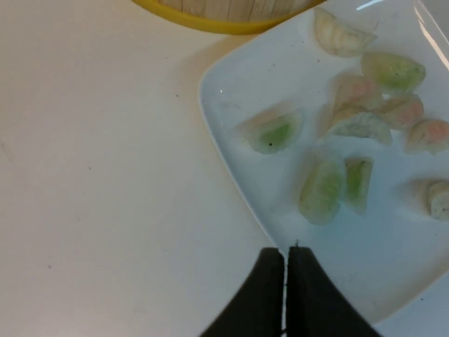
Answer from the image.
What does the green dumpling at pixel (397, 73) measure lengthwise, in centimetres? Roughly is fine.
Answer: 5
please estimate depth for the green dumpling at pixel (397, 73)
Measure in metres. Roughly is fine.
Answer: 0.35
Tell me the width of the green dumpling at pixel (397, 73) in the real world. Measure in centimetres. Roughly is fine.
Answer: 3
